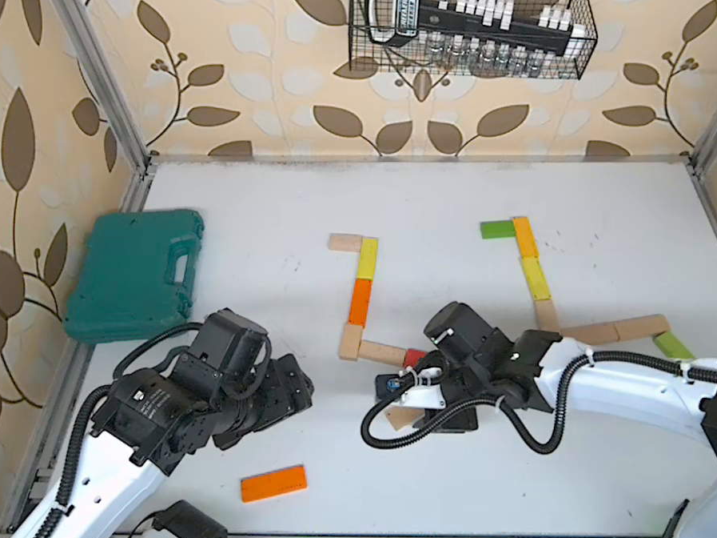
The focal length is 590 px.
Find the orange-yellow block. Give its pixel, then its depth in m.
(523, 229), 1.101 m
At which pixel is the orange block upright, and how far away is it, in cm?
(358, 310), 100.6 cm
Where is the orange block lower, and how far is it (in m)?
(291, 479), 0.830 m
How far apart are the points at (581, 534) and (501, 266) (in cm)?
43.6
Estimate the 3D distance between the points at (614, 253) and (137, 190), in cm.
96.7
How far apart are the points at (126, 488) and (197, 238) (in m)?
0.648
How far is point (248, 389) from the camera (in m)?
0.588
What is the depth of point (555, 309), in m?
1.003
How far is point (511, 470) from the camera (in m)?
0.836
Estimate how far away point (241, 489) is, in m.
0.822
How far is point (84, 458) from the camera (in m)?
0.475
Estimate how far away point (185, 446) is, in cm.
50.8
